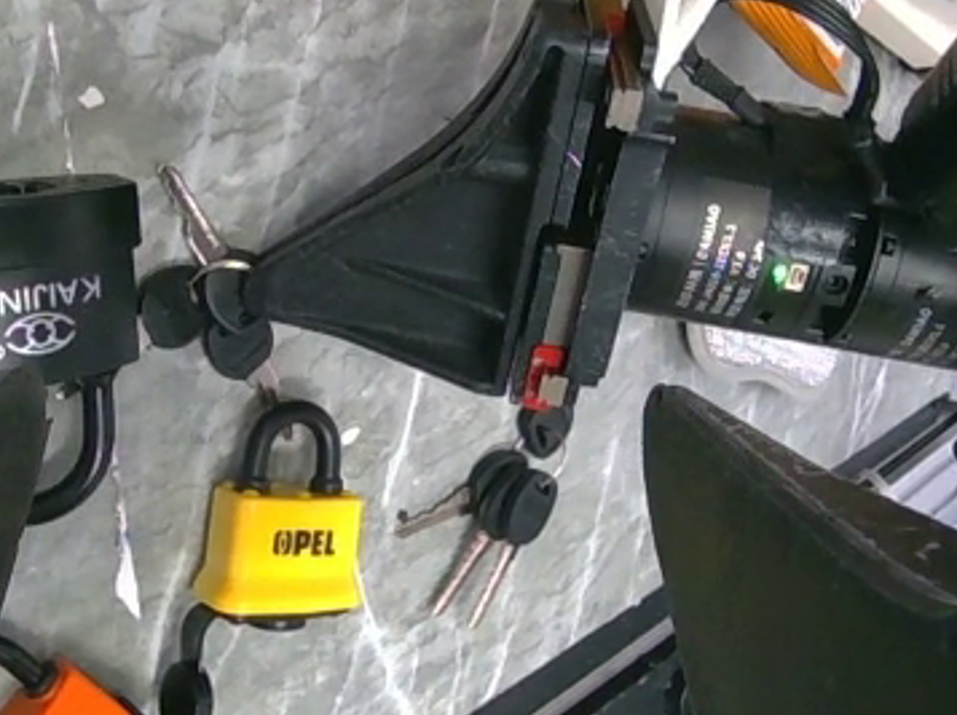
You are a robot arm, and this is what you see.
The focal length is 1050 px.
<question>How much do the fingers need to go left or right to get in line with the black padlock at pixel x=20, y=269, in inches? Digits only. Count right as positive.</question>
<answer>-3.1</answer>
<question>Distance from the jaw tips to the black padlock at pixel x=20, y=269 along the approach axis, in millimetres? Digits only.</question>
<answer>75</answer>
